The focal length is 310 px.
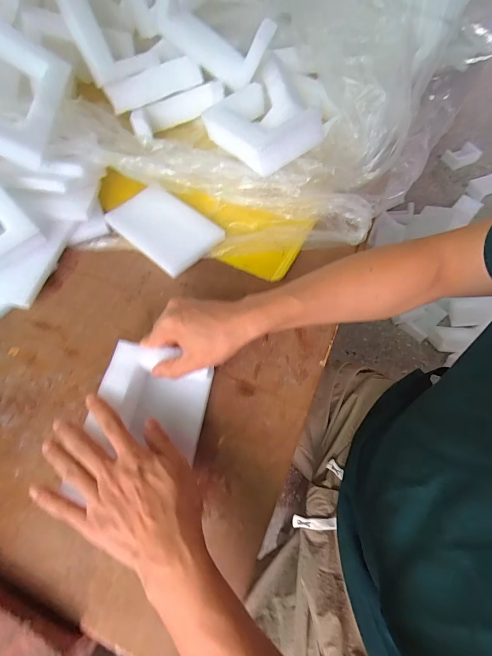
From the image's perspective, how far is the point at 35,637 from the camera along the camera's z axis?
0.902 feet

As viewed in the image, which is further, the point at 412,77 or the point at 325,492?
the point at 412,77

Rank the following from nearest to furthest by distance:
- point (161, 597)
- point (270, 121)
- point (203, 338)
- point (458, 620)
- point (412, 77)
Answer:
point (458, 620), point (161, 597), point (203, 338), point (270, 121), point (412, 77)

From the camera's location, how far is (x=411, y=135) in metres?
0.58

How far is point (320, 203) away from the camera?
0.48 m

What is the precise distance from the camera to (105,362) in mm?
413

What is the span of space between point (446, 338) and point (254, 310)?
118.7 cm

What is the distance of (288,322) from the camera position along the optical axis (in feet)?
1.10

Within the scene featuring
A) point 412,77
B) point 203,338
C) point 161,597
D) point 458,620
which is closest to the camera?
point 458,620

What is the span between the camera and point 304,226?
18.85 inches

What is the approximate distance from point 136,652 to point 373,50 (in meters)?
0.89

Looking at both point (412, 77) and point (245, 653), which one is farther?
point (412, 77)

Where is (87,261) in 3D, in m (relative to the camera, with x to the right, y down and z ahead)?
(-0.245, -0.103, 0.479)

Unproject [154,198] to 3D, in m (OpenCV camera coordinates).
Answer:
(-0.144, -0.206, 0.490)

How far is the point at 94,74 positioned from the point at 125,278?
0.36 metres

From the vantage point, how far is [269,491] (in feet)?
1.14

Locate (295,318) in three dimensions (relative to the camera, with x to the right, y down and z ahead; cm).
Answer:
(5.4, -1.1, 33.6)

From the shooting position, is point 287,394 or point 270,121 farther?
point 270,121

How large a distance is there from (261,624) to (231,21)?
3.424ft

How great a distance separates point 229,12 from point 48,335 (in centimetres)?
69.5

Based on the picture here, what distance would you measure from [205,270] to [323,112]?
0.37m

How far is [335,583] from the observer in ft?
1.31

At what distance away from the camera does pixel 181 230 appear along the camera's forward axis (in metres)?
0.50
